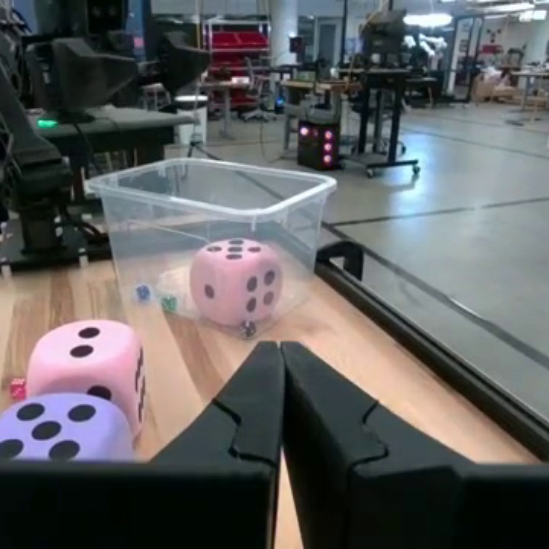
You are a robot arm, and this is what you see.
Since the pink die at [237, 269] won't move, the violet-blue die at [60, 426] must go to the right in the image to meet it.
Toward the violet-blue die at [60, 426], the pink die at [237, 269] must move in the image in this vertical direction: down.
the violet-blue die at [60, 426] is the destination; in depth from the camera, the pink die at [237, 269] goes closer
